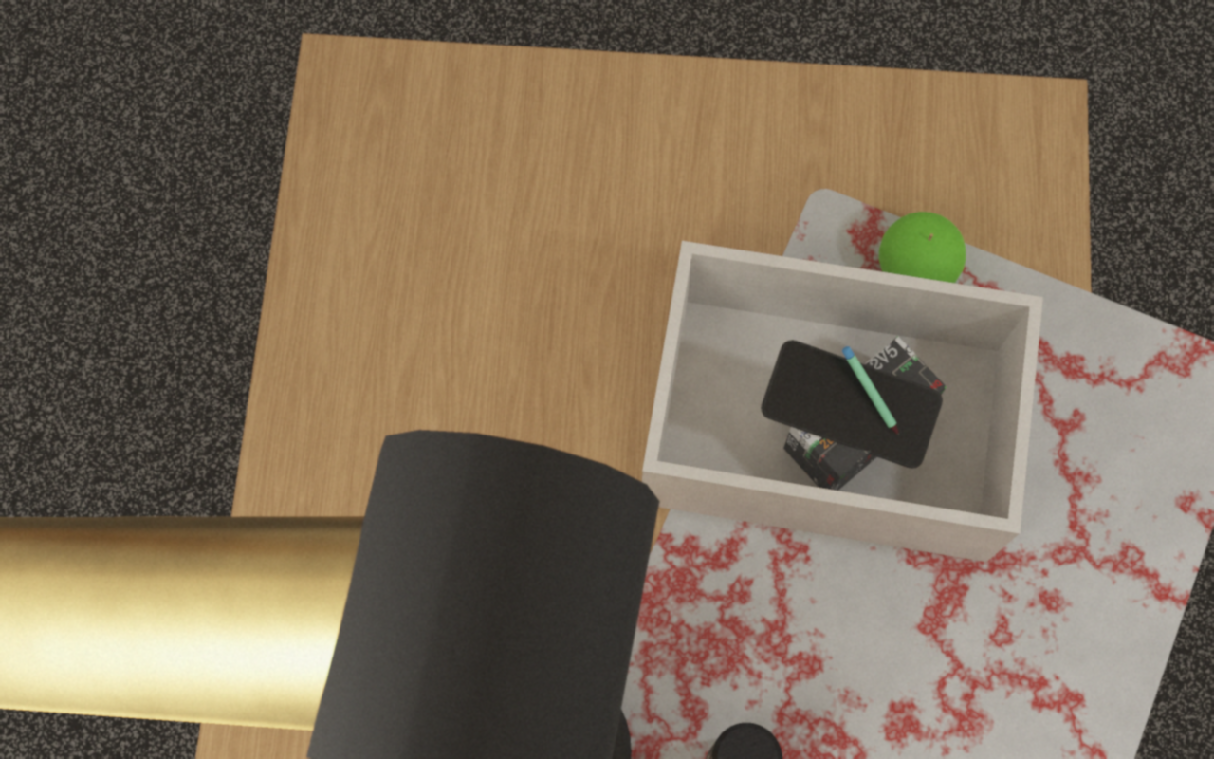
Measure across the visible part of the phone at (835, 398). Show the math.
Physical size ≈ 14.2 cm
Edges: (771, 376), (932, 432)
Size in pixels = √((932 − 771)² + (432 − 376)²) = 170 px
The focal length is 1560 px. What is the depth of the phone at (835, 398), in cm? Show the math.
Depth = focal length × physical size ÷ size in pixels = 1560 × 14.2 ÷ 170 = 130.3 cm
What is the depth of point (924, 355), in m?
1.394
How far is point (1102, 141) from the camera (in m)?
2.233
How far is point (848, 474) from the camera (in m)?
1.311
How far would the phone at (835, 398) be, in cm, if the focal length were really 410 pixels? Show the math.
Depth = focal length × physical size ÷ size in pixels = 410 × 14.2 ÷ 170 = 34.2 cm
